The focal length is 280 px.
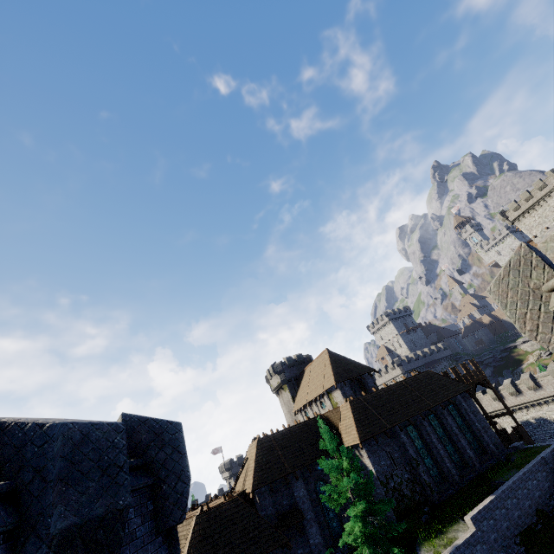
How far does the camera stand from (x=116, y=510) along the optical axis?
3980 mm

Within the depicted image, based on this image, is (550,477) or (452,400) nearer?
(550,477)

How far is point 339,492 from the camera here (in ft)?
56.9

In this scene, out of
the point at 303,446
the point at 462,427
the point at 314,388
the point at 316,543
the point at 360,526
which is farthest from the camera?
the point at 314,388

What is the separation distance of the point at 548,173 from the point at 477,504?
58.1m

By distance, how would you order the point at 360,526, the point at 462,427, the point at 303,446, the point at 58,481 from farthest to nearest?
the point at 462,427 > the point at 303,446 > the point at 360,526 > the point at 58,481

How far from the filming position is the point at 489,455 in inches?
1015

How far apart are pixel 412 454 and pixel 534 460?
30.4 ft

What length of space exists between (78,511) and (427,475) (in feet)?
92.7

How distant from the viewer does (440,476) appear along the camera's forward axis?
77.5 ft

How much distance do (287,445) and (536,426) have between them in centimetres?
4250

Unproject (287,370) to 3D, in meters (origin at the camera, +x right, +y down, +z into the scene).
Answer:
(1.96, 16.88, 50.25)

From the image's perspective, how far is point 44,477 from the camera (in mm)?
3385

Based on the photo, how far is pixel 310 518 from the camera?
70.4 ft

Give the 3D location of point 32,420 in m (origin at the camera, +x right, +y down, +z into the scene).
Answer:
(-3.35, 1.96, 3.80)

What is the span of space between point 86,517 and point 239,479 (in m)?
28.0

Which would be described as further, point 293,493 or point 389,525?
point 293,493

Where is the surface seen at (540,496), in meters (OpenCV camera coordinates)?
(19.36, 16.12, 20.34)

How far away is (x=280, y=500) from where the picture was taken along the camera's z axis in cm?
2173

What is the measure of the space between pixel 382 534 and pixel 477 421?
14.3 meters

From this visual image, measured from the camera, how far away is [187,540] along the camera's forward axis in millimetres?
18531

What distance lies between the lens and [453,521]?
63.4ft

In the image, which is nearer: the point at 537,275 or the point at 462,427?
the point at 537,275
